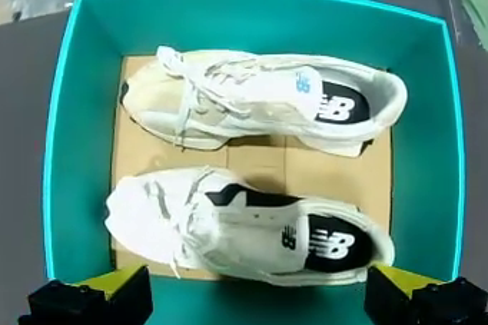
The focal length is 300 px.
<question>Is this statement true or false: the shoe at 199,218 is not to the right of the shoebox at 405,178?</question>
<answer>true</answer>
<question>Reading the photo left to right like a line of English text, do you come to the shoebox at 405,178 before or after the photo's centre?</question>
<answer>after</answer>
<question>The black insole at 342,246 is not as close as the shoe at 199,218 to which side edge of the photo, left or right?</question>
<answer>left</answer>
